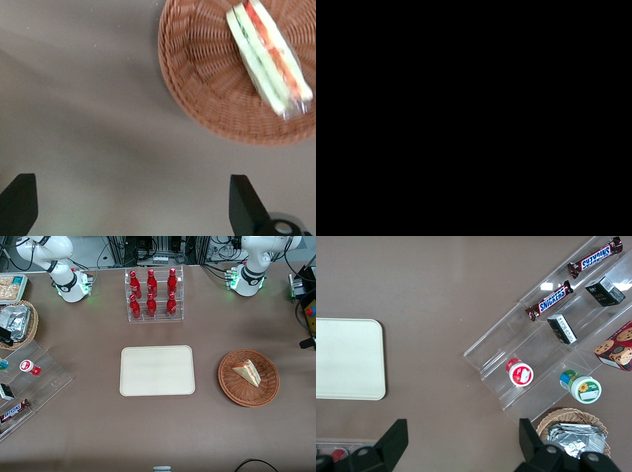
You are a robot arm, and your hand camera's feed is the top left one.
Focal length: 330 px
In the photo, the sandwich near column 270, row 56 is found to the right of the gripper.
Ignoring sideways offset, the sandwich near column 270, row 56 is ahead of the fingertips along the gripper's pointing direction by 9 inches.
